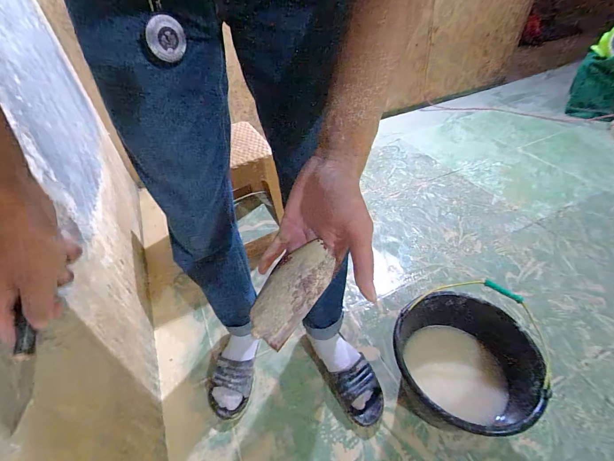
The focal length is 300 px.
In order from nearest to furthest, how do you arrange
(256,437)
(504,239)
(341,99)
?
(341,99)
(256,437)
(504,239)

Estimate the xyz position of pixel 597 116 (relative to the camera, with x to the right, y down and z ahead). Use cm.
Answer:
(112.8, -44.3, 117.0)

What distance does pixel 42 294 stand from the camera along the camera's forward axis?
285mm

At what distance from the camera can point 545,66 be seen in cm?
165.6

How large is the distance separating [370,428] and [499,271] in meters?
0.66

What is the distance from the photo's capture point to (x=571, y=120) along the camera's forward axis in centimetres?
128.7

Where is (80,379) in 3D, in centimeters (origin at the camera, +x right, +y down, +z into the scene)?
(-35.3, 23.2, 47.1)

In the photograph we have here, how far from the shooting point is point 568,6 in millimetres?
1660

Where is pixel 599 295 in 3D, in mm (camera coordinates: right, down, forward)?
(919, 206, 948)

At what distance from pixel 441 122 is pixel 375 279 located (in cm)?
111.3

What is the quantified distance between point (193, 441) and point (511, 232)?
1.19 m

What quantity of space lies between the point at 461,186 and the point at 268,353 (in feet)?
3.29

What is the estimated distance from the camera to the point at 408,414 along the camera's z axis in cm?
71.6

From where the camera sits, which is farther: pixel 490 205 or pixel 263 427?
pixel 490 205

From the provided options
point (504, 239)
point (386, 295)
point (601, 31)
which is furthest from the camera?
point (601, 31)

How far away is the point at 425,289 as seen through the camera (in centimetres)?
93.1

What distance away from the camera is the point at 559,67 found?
166.1 centimetres

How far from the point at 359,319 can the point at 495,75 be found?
168.6cm

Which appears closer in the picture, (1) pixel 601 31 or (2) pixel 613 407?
(2) pixel 613 407

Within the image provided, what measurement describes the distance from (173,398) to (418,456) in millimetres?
595

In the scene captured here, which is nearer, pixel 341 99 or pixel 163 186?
pixel 341 99

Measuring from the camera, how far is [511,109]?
1.60 m

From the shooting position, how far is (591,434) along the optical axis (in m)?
0.66
